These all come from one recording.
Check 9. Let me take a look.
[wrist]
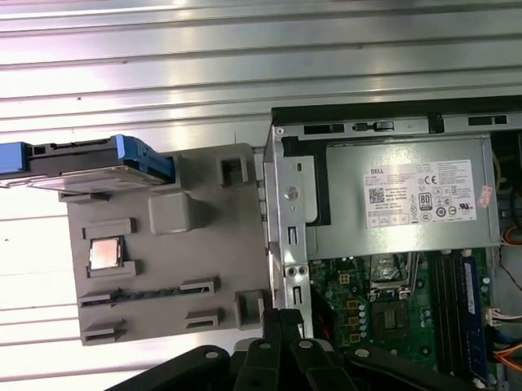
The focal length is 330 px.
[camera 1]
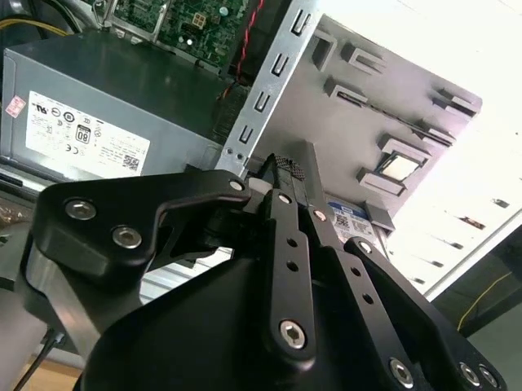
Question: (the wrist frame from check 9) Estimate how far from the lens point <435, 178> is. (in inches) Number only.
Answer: 8.8

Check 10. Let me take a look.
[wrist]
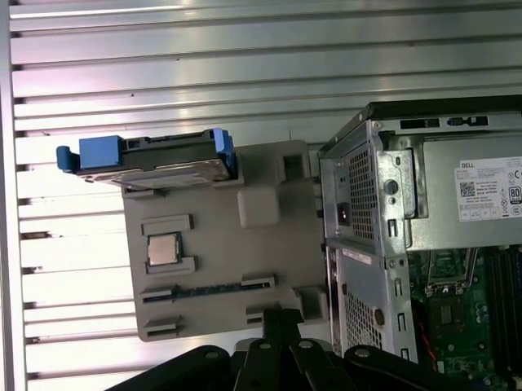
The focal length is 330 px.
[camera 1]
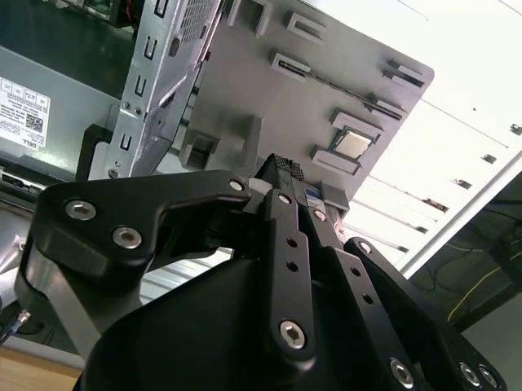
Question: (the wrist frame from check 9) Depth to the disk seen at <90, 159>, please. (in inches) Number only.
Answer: 8.8

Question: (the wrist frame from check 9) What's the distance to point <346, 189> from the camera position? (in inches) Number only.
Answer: 8.7

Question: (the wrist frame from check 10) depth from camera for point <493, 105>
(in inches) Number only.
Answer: 8.5

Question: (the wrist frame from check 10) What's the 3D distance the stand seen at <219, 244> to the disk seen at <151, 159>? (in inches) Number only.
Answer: 6.6

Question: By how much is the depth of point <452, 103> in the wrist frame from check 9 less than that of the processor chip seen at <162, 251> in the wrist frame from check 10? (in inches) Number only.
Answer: 5.5

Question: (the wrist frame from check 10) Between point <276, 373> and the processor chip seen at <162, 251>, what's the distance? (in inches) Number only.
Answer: 11.3

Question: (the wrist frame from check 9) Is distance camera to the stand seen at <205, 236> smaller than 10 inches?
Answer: no

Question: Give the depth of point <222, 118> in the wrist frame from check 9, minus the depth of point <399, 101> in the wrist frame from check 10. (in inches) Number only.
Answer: 6.6

